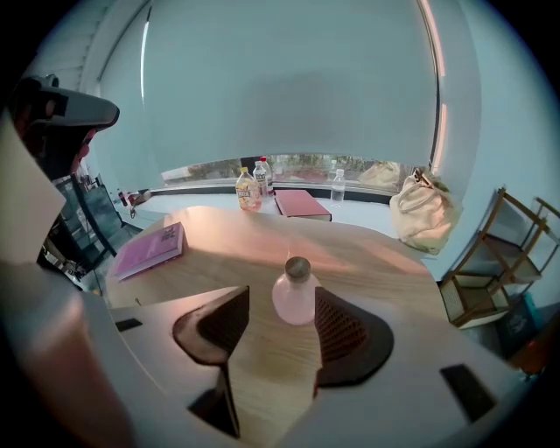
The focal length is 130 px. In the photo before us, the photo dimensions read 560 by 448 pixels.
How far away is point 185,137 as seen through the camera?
0.607m

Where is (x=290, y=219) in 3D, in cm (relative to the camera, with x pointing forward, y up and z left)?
(42.3, 1.0, -2.8)

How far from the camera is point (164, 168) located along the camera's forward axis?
2.564ft

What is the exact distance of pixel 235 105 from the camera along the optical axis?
1.526 ft

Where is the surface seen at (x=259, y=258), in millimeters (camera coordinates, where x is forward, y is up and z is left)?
(298, -84, 51)

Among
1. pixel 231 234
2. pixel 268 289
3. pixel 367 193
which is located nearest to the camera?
pixel 268 289

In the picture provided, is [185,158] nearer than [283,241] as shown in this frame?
No

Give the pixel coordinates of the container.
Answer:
(294, 295)

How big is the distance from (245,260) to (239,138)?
0.561 m

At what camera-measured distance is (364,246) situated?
297 mm

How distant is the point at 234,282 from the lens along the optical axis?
248mm

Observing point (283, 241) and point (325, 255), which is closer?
point (325, 255)

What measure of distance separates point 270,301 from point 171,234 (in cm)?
36.8

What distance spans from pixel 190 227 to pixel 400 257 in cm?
64.6

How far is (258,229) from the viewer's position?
39.0 centimetres

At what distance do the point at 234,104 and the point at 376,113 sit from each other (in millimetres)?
599

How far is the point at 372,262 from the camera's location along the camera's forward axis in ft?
0.840

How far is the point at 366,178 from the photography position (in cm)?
75.8
